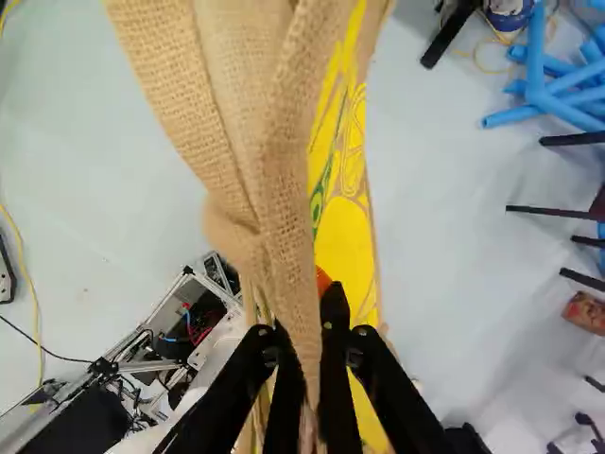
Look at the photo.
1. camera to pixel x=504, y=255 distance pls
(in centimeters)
119.2 cm
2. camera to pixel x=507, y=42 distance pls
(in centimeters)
96.9 cm
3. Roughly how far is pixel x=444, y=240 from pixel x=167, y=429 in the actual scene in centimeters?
128.1 cm
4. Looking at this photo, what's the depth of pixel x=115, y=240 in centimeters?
116.3 cm
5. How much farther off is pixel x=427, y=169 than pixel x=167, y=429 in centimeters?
71.7 cm
